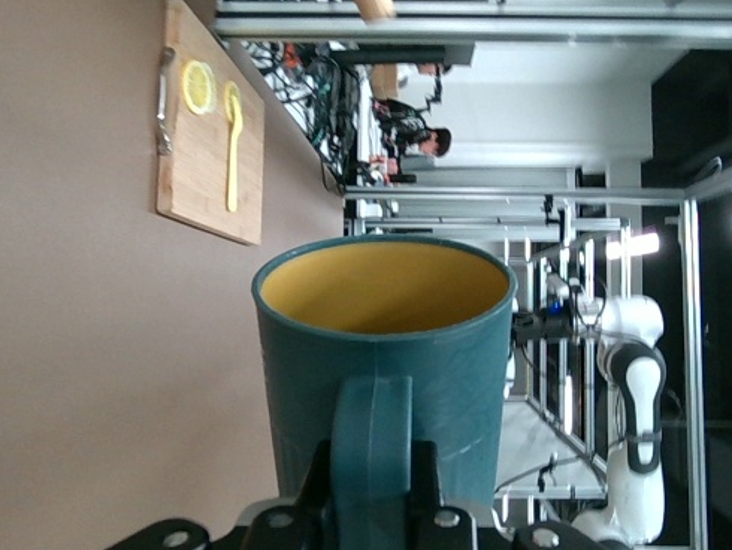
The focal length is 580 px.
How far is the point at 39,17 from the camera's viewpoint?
0.45m

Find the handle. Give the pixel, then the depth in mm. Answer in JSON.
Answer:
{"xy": [374, 465], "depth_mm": 123}

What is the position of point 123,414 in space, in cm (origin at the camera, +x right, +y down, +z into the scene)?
(-23.0, 13.3, 57.5)

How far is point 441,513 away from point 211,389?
720 mm

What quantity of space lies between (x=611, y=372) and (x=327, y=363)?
1.08 meters

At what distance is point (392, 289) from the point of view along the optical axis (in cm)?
20.7

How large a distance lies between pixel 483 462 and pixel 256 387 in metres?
0.88

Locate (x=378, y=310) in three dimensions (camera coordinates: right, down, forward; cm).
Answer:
(0.5, 1.2, 20.8)

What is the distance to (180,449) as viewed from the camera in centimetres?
70.2

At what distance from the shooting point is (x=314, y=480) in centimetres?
13.9

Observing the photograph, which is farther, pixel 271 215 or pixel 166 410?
pixel 271 215

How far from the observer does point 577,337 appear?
3.725ft

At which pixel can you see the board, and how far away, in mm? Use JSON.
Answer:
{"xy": [206, 129], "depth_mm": 721}

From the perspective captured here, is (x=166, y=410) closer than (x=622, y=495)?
Yes

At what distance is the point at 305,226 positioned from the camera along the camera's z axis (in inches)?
54.16

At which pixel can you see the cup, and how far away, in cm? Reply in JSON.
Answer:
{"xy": [383, 340], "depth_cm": 13.9}

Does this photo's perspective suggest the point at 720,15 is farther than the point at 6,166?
Yes

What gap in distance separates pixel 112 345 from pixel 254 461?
1.656ft

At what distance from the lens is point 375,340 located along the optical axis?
0.14 m

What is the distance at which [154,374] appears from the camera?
2.085 feet
